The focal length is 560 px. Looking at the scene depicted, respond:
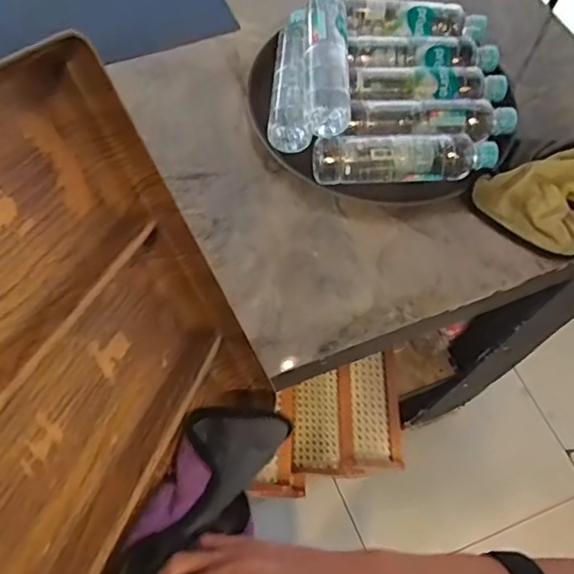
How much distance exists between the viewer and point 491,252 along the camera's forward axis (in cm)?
67.7

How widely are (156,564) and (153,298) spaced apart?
0.622 ft

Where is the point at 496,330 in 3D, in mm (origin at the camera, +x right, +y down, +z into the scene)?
(345, 73, 940)

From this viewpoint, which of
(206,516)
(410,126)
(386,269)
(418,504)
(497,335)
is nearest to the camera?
(206,516)

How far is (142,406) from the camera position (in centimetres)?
39.5

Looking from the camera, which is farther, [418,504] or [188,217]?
[418,504]

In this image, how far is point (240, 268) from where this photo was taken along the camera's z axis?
2.082 ft

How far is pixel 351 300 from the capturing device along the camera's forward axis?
24.57 inches

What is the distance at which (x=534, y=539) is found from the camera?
135.9 centimetres

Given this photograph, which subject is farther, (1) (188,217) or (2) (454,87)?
(2) (454,87)

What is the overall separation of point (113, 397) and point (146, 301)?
80 mm

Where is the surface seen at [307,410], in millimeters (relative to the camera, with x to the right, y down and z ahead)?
(36, 225, 1001)

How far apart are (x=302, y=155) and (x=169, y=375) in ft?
1.26

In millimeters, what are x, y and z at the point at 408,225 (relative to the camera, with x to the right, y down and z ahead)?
(146, -73, 689)

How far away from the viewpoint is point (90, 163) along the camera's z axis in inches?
15.08

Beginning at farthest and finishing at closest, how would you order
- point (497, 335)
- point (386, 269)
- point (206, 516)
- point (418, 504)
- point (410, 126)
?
point (418, 504) > point (497, 335) > point (410, 126) > point (386, 269) > point (206, 516)

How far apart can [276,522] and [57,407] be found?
3.939ft

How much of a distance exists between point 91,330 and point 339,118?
419mm

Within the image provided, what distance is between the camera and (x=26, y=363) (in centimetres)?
27.7

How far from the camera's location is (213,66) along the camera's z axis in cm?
79.9

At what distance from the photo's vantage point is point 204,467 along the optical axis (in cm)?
39.4

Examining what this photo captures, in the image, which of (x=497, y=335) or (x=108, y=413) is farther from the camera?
(x=497, y=335)

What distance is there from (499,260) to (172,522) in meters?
0.49
